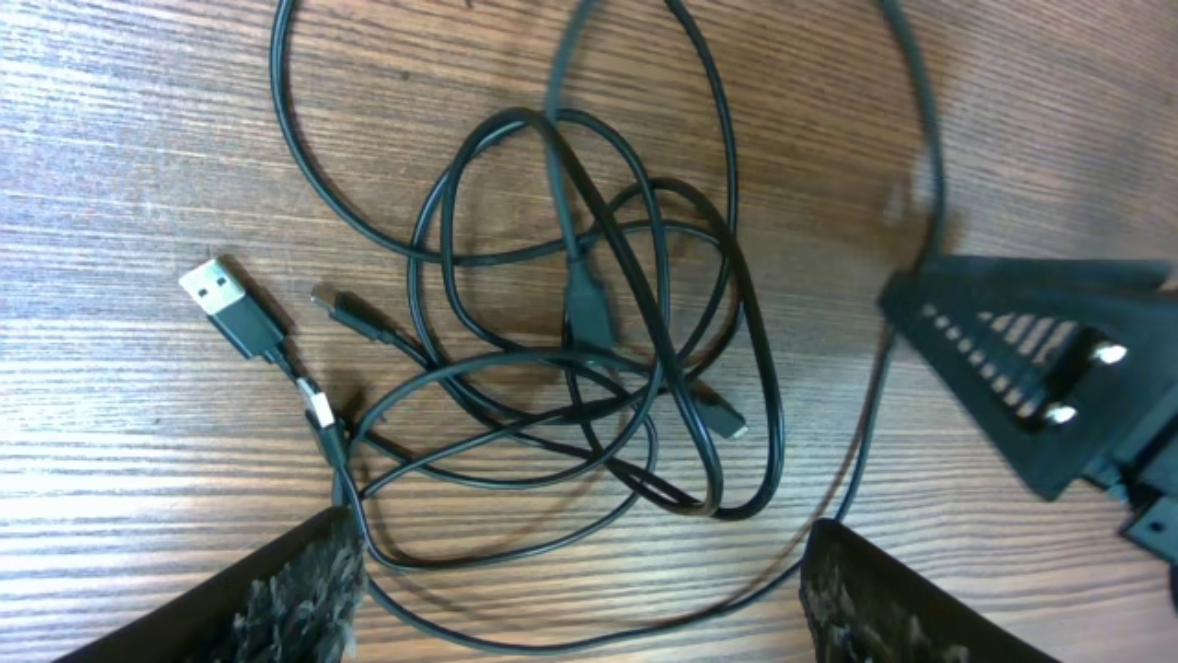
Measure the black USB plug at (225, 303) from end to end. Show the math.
True size ~ 3.6 cm
Edge pixels: (193, 269), (282, 362)
Size in the image = sqrt((282 - 193)**2 + (362 - 269)**2) = 129 px
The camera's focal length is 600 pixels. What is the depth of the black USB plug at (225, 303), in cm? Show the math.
Distance = focal length * true size / size in the image = 600 * 3.6 / 129 = 16.7 cm
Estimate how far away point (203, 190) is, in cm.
16.5
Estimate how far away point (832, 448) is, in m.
0.282
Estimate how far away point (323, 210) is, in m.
0.176
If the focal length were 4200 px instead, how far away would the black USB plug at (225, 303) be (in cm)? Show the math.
Distance = focal length * true size / size in the image = 4200 * 3.6 / 129 = 117.2 cm
